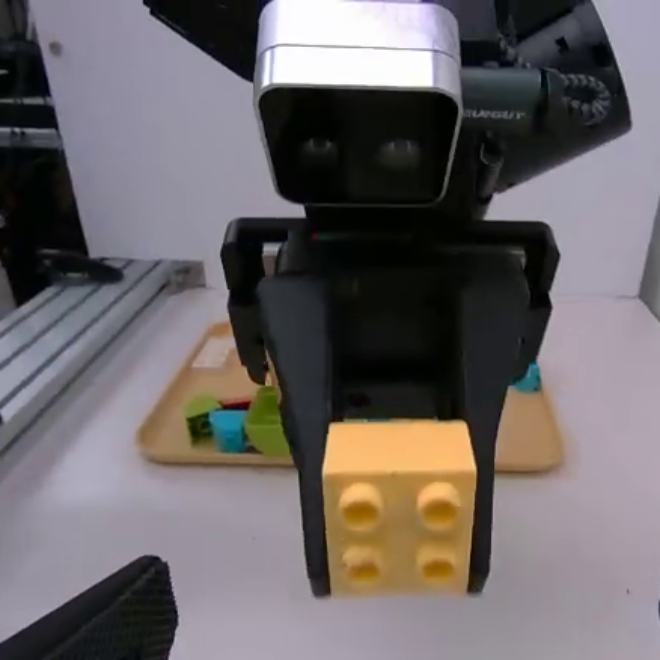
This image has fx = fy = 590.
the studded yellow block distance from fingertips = 2.7 cm.
